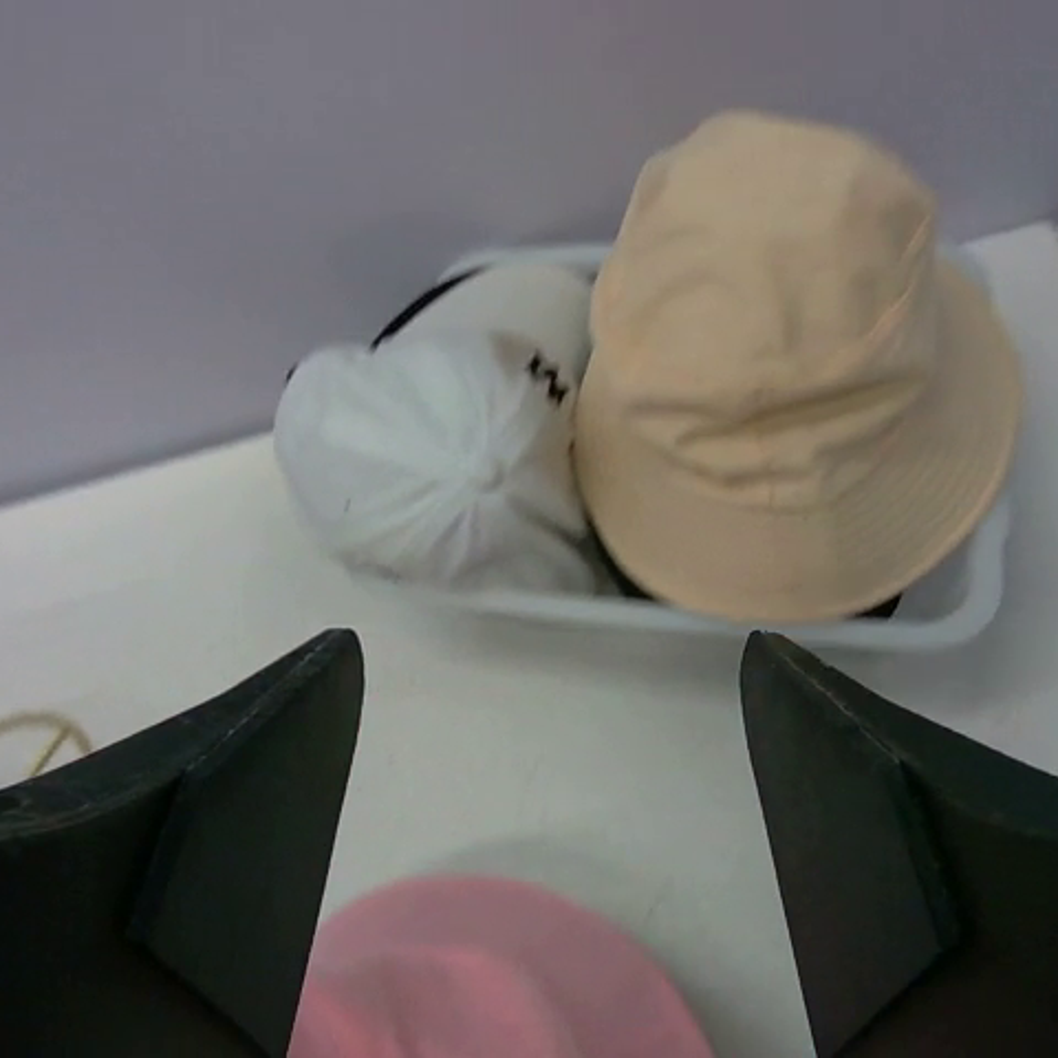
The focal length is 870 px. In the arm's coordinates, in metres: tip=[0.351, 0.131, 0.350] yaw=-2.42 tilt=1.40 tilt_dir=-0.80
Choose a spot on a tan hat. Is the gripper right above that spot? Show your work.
Tan hat: at (799, 417)
Where the gripper would land: (717, 897)
Gap right in the image ≈ 0.066 m
Gap up in the image ≈ 0.169 m
Image right, in the arm's axes = (cos(yaw), sin(yaw)) = (cos(-2.42), sin(-2.42)) = (-0.751, -0.661)
Image up, in the arm's axes = (-sin(yaw), cos(yaw)) = (0.661, -0.751)
Move = gap right × image right + gap up × image up = 0.066 × (-0.751, -0.661) + 0.169 × (0.661, -0.751) = (0.062, -0.171) m
Target = tip + move = (0.351, 0.131) + (0.062, -0.171) = (0.413, -0.040) m
Length of the move = √(0.062² + (-0.171)²) = 0.182 m
Lined up (within 0.02 m)? 0.182 ≥ 0.02, so no
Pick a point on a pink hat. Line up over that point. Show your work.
Pink hat: at (435, 968)
Where the gripper would land: (717, 897)
Gap right in the image ≈ -0.099 m
Gap up in the image ≈ -0.040 m
Image right, in the arm's axes = (cos(yaw), sin(yaw)) = (cos(-2.42), sin(-2.42)) = (-0.751, -0.661)
Image up, in the arm's axes = (-sin(yaw), cos(yaw)) = (0.661, -0.751)
Move = gap right × image right + gap up × image up = -0.099 × (-0.751, -0.661) + (-0.040) × (0.661, -0.751) = (0.048, 0.095) m
Target = tip + move = (0.351, 0.131) + (0.048, 0.095) = (0.399, 0.226) m
Length of the move = √(0.048² + 0.095²) = 0.106 m
Lined up before the move (within 0.02 m)? 0.106 ≥ 0.02, so no
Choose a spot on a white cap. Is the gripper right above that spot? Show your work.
White cap: at (419, 446)
Where the gripper would land: (717, 897)
Gap right in the image ≈ -0.111 m
Gap up in the image ≈ 0.186 m
Image right, in the arm's axes = (cos(yaw), sin(yaw)) = (cos(-2.42), sin(-2.42)) = (-0.751, -0.661)
Image up, in the arm's axes = (-sin(yaw), cos(yaw)) = (0.661, -0.751)
Move = gap right × image right + gap up × image up = -0.111 × (-0.751, -0.661) + 0.186 × (0.661, -0.751) = (0.206, -0.066) m
Target = tip + move = (0.351, 0.131) + (0.206, -0.066) = (0.557, 0.065) m
Length of the move = √(0.206² + (-0.066)²) = 0.216 m
Lined up (within 0.02 m)? 0.216 ≥ 0.02, so no
